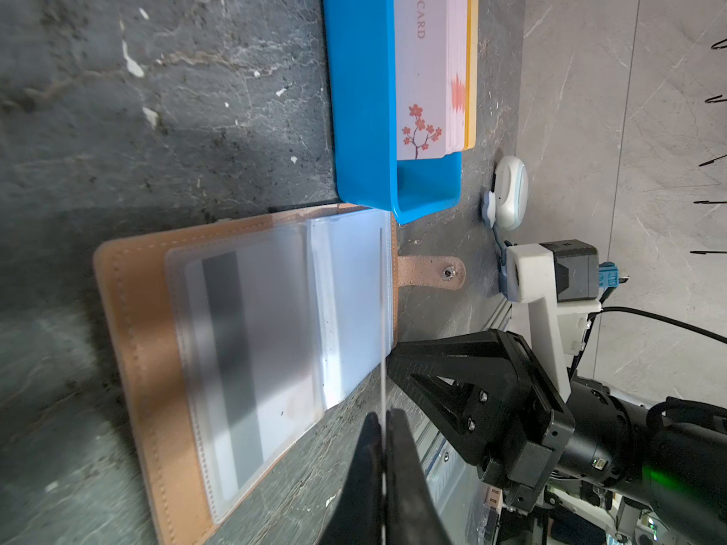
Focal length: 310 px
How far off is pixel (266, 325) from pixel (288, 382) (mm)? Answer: About 30 millimetres.
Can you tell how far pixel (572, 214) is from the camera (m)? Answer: About 0.588 metres.
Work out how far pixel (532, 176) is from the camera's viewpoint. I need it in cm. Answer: About 61.6 centimetres.
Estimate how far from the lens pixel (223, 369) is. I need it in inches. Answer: About 4.8 inches.
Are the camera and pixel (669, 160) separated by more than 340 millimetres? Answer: Yes.
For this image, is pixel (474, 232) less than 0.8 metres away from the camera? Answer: Yes.
